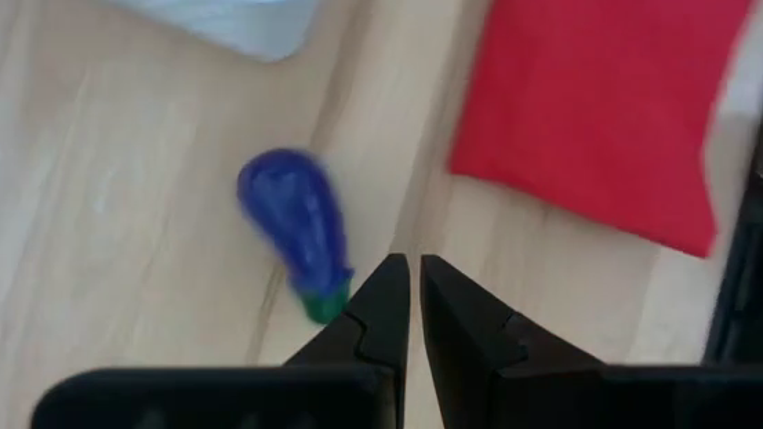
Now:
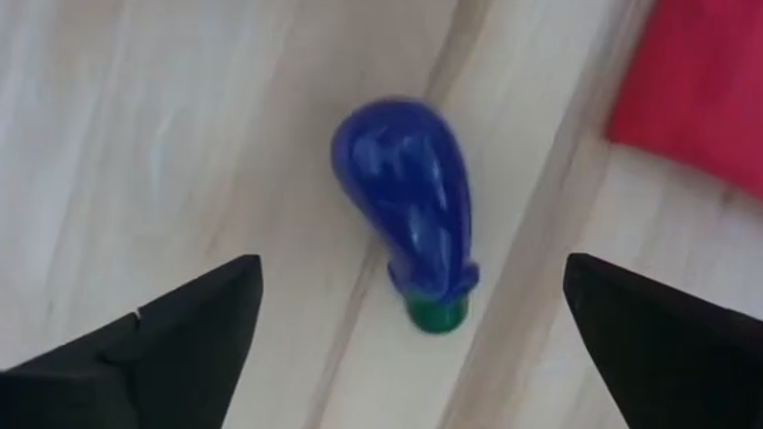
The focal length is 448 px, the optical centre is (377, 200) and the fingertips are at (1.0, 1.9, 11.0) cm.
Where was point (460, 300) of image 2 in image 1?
[338, 295]
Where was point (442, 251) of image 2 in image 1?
[322, 259]
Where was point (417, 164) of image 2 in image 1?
[299, 194]
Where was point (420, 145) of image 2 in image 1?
[300, 180]
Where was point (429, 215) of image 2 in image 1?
[311, 231]
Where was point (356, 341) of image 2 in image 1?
[268, 340]
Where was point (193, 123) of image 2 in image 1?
[133, 170]
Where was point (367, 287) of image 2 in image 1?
[275, 296]
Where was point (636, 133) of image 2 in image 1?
[466, 164]
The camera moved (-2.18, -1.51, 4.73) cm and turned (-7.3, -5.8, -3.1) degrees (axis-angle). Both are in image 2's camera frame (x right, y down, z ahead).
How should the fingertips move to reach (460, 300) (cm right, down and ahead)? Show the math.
In image 1: (338, 295)
Lens distortion: small
With the camera's turn undone = (338, 295) rotated by (7.3, 5.8, 3.1) degrees = (380, 235)
Parallax in x = 380 - 460 = -80 px
Pixels from centre = 380 - 377 = 3 px
Depth = (focal length * move right - pixels from centre * move ahead) / parallax = (448 * (-2.18) - 3 * 4.73) / (-80) = (-976.64 - 14.19) / (-80) = -990.83 / (-80) = 12.4 cm
Right of the camera = (x - centre x) * depth / focal length = (460 - 377) * 12.4 / 448 = 2.3 cm
Down from the camera = (y - centre y) * depth / focal length = (300 - 200) * 12.4 / 448 = 2.8 cm
From the fingertips = (right, down, depth) - fingertips = (2.3, 2.8, 12.4) - (1.0, 1.9, 11.0) = (1.3, 0.9, 1.4) cm
Would the fingertips close on that exact spot? maybe
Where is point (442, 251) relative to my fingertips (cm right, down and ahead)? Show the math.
In image 1: (322, 259)
Lens distortion: small
With the camera's turn undone = (322, 259) rotated by (7.3, 5.8, 3.1) degrees = (366, 200)
Parallax in x = 366 - 442 = -76 px
Pixels from centre = 366 - 377 = -11 px
Depth = (focal length * move right - pixels from centre * move ahead) / parallax = (448 * (-2.18) - (-11) * 4.73) / (-76) = (-976.64 - (-52.03)) / (-76) = -924.61 / (-76) = 12.2 cm
Right of the camera = (x - centre x) * depth / focal length = (442 - 377) * 12.2 / 448 = 1.8 cm
Down from the camera = (y - centre y) * depth / focal length = (251 - 200) * 12.2 / 448 = 1.4 cm
From the fingertips = (right, down, depth) - fingertips = (1.8, 1.4, 12.2) - (1.0, 1.9, 11.0) = (0.8, -0.5, 1.2) cm
Would the fingertips close on that exact spot? maybe
